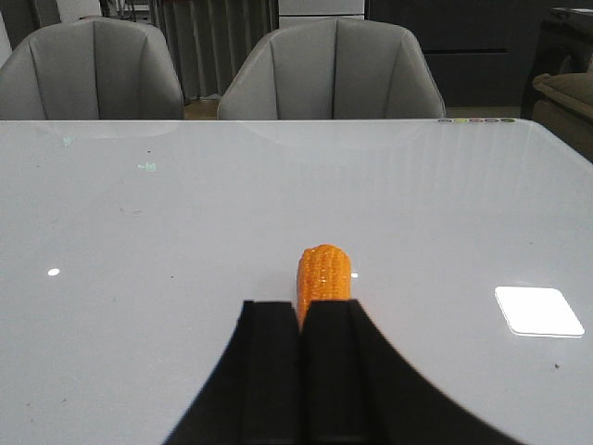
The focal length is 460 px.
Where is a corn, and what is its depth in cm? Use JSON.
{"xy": [324, 271], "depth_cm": 36.7}
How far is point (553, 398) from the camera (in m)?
0.309
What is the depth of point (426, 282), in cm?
42.2
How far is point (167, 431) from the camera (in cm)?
29.3
